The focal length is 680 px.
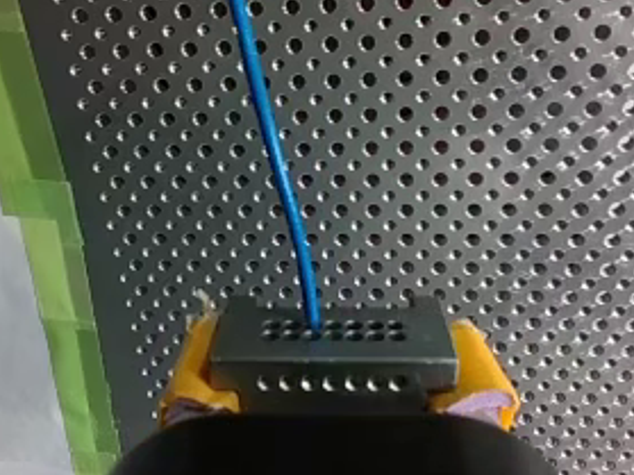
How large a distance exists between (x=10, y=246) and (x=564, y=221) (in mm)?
362

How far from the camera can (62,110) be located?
41.4cm

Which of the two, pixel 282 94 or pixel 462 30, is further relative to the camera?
pixel 282 94

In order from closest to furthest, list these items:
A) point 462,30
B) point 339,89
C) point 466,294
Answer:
point 462,30, point 339,89, point 466,294

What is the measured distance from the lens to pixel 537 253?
0.41 meters

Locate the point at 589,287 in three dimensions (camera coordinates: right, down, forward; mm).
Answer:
(169, 31, 422)

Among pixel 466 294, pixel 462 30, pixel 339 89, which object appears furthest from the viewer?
pixel 466 294

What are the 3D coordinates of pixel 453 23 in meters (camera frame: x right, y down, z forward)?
(0.072, -0.112, 0.360)

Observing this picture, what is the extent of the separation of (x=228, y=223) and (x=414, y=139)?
0.13m

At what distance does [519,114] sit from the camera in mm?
380

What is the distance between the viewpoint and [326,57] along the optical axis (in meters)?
0.38

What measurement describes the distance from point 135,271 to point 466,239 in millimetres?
220

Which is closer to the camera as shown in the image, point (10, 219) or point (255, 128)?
point (255, 128)

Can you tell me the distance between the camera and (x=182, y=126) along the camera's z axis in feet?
1.34

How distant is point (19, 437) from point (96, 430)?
74 mm

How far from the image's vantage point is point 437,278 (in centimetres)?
43.3

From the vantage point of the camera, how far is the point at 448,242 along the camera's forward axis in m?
0.42

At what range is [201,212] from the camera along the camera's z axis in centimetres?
43.4

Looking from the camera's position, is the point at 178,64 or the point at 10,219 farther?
the point at 10,219

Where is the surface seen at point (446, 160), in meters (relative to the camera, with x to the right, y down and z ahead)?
(0.075, -0.045, 0.396)

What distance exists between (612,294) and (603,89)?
0.13 m

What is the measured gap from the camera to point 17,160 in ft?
1.43

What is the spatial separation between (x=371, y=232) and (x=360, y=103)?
0.08 meters
